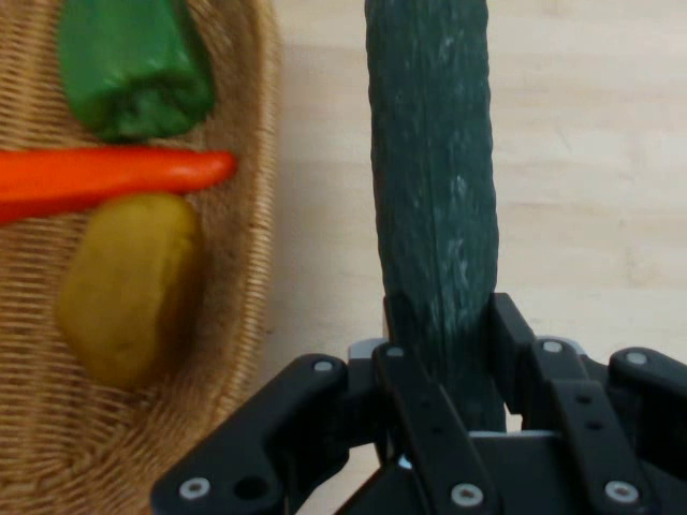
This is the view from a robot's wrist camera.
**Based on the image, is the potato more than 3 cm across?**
Yes

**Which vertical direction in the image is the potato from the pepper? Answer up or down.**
Down

